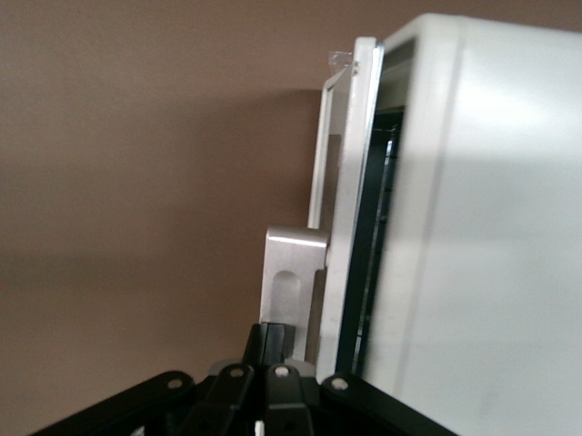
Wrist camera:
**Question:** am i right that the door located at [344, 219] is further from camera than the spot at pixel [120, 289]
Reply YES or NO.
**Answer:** NO

